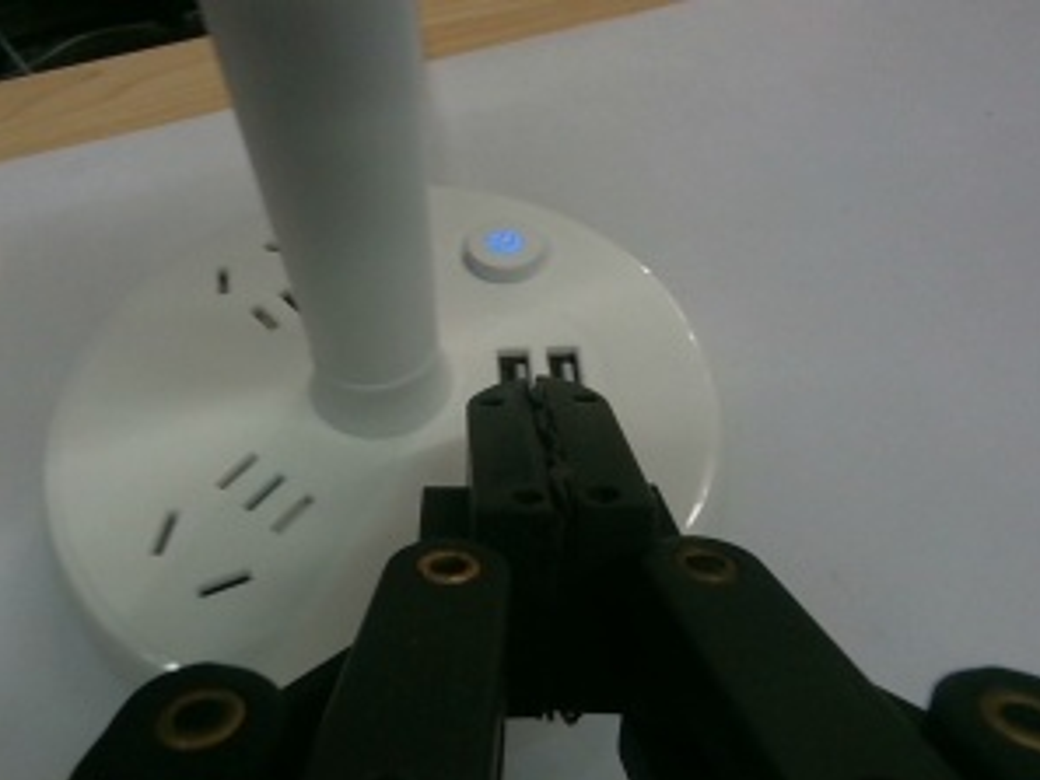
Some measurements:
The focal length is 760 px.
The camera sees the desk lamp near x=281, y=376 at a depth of 13.4 cm.
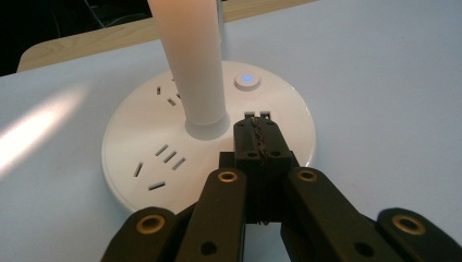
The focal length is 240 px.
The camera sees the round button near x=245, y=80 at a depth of 14.6 cm.
